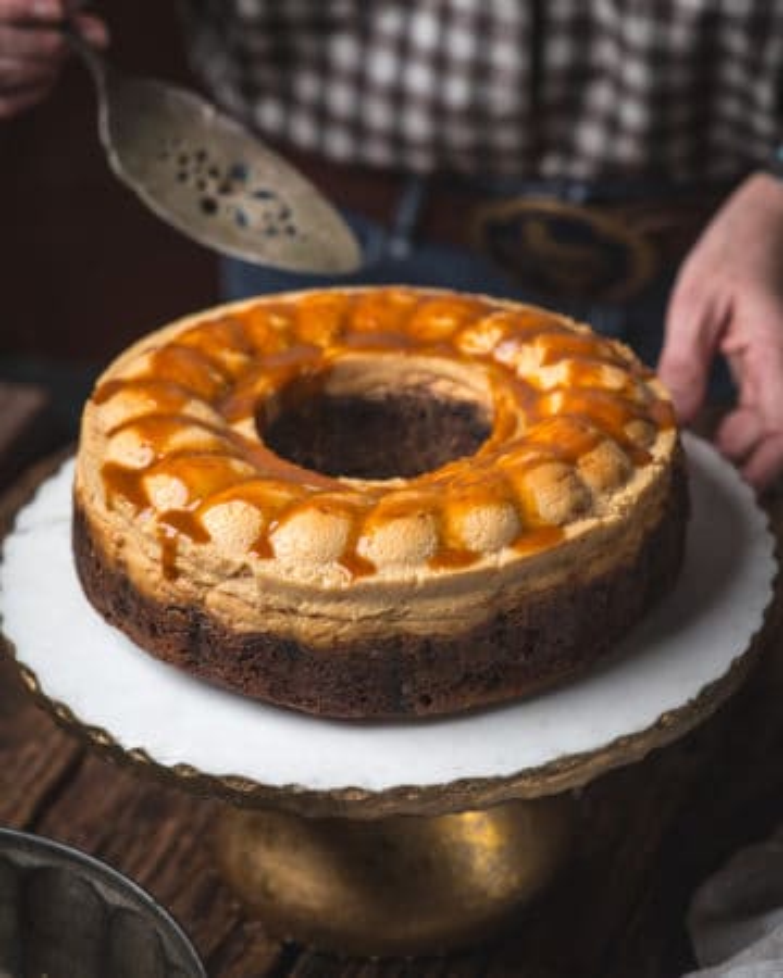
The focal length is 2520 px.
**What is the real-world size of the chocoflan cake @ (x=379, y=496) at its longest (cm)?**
23.3

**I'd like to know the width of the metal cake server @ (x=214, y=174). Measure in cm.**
5.3

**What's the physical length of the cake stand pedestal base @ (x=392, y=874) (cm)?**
13.4

